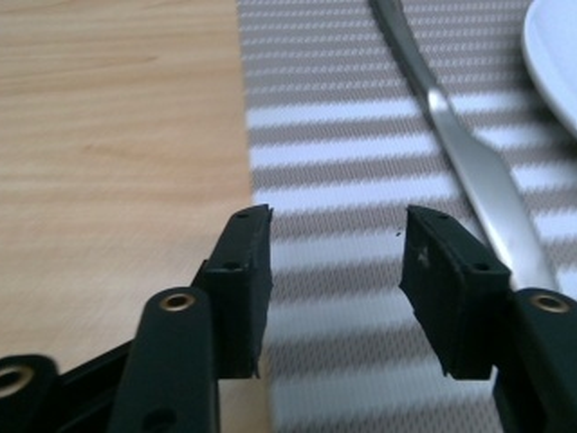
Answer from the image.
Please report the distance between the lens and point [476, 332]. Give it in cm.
7.2 centimetres
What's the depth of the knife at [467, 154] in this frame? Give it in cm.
15.6 centimetres
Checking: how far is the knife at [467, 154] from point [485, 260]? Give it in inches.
3.8 inches
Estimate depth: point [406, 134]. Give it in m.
0.164 metres
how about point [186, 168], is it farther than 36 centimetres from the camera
No
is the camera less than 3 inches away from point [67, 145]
No
